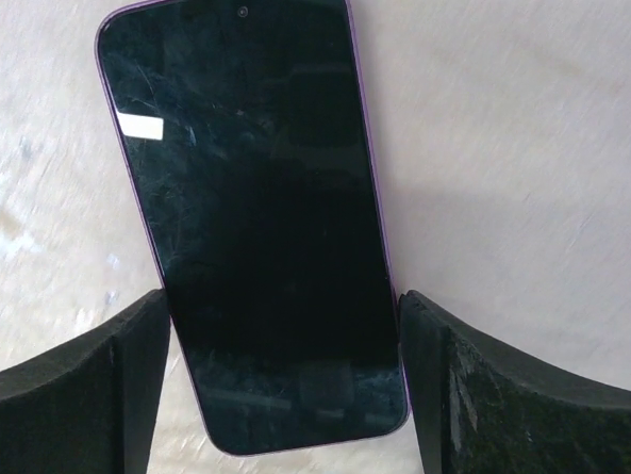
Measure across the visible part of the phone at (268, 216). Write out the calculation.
Real size: about 6.8 cm
Edges: (149, 235), (377, 199)
Apparent size = sqrt((377 - 149)^2 + (235 - 199)^2) = 231 px
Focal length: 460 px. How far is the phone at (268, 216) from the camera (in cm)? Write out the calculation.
Depth = focal length * real size / apparent size = 460 * 6.8 / 231 = 13.5 cm
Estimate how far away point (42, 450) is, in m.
0.070
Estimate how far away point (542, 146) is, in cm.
13.9
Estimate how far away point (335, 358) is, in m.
0.148
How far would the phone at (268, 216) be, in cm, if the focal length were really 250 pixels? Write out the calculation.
Depth = focal length * real size / apparent size = 250 * 6.8 / 231 = 7.4 cm
